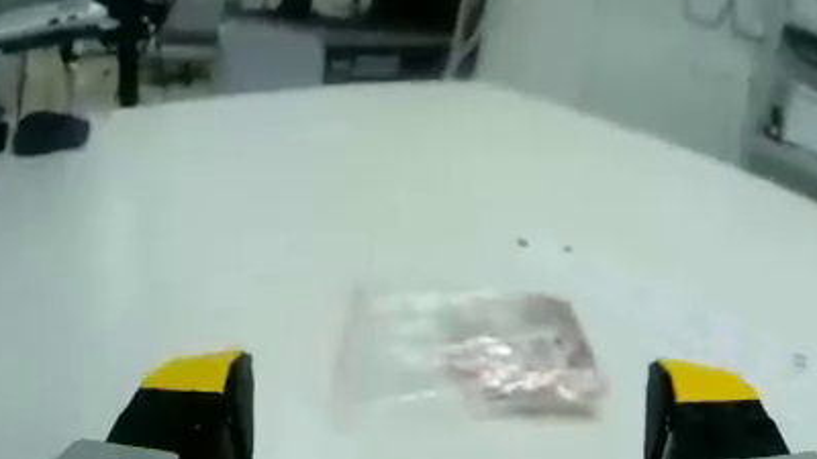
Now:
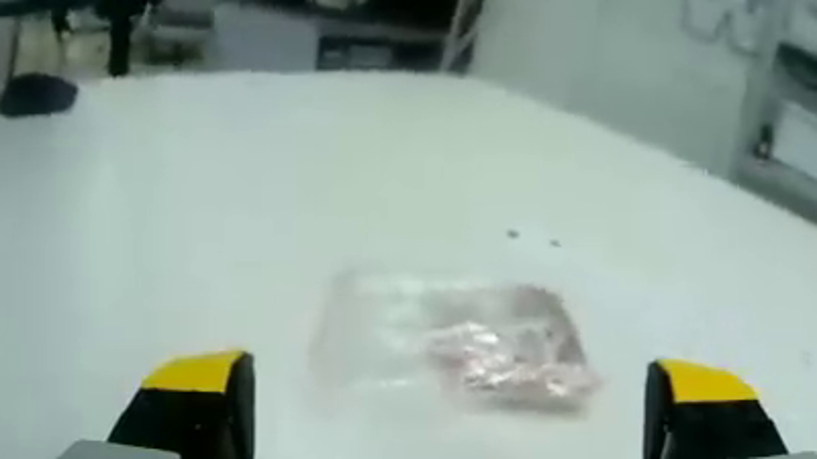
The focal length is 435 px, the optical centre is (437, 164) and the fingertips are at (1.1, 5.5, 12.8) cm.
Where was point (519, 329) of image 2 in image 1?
[531, 338]
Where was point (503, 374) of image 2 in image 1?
[515, 383]
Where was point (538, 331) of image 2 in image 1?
[548, 339]
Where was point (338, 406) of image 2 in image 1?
[353, 422]
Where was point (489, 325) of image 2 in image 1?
[501, 337]
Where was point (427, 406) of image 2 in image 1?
[440, 418]
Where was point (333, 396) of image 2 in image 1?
[349, 412]
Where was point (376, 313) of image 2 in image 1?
[388, 330]
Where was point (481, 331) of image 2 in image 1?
[493, 343]
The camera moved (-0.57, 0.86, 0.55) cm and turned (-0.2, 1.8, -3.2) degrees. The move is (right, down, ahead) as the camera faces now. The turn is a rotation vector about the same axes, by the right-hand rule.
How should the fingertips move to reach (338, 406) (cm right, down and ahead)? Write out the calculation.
Same point in image 1: (353, 422)
Lens distortion: too large to triangulate
Depth ≈ 14.8 cm
Right of the camera ≈ -3.9 cm
Down from the camera ≈ 9.5 cm
From the fingertips = (right, down, depth) − fingertips = (-3.9, 9.5, 14.8) − (1.1, 5.5, 12.8) = (-5.0, 4.0, 2.0) cm
Between the fingers? no
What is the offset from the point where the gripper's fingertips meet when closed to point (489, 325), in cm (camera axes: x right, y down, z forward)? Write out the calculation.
Same point in image 1: (501, 337)
Lens distortion: too large to triangulate
Depth ≈ 19.8 cm
Right of the camera ≈ 2.5 cm
Down from the camera ≈ 7.8 cm
From the fingertips = (right, down, depth) − fingertips = (2.5, 7.8, 19.8) − (1.1, 5.5, 12.8) = (1.4, 2.3, 7.0) cm
Between the fingers? no
